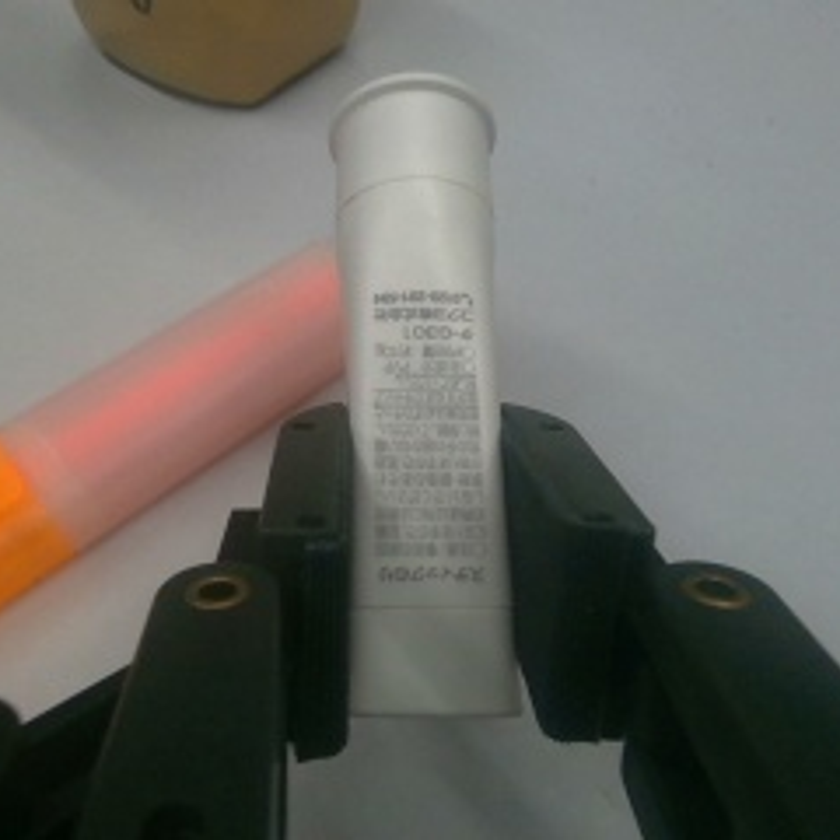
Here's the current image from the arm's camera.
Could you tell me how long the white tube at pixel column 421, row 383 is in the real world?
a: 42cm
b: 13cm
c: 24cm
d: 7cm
d
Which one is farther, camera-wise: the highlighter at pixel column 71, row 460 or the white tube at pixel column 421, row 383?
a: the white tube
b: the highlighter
b
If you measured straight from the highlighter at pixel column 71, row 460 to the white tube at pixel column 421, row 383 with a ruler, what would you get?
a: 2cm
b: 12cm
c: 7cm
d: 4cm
c
